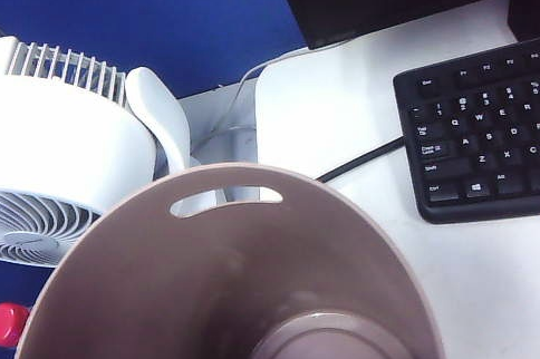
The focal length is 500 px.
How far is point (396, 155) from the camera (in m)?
0.489
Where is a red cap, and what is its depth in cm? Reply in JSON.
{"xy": [7, 324], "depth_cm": 38.9}
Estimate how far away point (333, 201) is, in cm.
23.9
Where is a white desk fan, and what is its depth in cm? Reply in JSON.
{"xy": [21, 165], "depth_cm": 38.1}
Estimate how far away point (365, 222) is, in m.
0.221
